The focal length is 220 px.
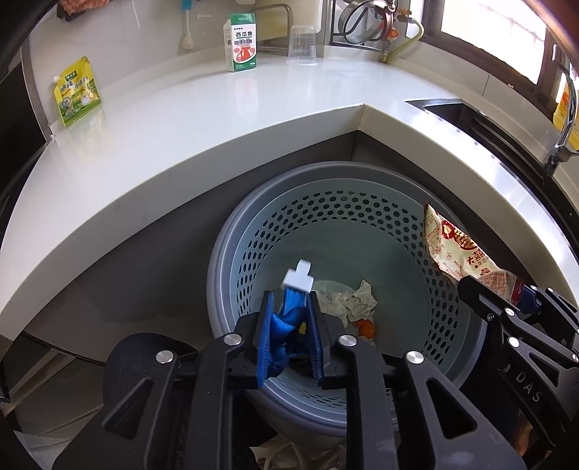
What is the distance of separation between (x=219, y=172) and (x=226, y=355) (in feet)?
0.458

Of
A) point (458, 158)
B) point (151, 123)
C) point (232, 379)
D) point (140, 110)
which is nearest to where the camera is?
point (232, 379)

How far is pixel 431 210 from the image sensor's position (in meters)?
0.133

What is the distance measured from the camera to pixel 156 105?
22.4 centimetres

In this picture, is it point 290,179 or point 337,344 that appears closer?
point 337,344

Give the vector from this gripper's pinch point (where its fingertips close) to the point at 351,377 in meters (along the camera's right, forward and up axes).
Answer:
(0.021, -0.069, -0.010)

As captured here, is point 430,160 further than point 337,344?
Yes

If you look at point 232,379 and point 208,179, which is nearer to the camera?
point 232,379

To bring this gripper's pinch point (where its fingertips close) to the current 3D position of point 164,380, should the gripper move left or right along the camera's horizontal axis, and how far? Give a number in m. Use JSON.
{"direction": "left", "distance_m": 0.039}

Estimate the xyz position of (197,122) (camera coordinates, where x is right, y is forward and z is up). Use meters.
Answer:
(-0.085, 0.172, 0.112)

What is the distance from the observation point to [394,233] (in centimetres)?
28.1

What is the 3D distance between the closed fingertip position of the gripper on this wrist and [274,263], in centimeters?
16.7

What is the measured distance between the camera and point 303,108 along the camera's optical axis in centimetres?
18.9

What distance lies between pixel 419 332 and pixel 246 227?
0.831 feet

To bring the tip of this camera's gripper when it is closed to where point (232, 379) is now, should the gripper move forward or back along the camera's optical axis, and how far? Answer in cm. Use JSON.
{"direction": "back", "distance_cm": 6.8}

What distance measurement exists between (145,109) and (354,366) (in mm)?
355

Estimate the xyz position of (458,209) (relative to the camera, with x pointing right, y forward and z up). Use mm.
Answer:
(189, 194, 36)

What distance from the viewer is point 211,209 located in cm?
19.2

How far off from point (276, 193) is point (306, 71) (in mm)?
271

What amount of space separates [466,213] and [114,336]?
16.83 inches

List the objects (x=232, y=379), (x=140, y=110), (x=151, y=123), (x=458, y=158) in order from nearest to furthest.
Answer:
(x=232, y=379) → (x=458, y=158) → (x=151, y=123) → (x=140, y=110)

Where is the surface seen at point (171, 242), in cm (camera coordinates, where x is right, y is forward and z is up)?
(-10.6, 17.9, 0.0)

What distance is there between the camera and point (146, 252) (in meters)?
0.165

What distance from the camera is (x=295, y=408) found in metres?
0.113

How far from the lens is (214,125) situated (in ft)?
0.540

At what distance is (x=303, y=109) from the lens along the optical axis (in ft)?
0.612

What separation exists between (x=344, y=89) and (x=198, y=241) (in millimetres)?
269
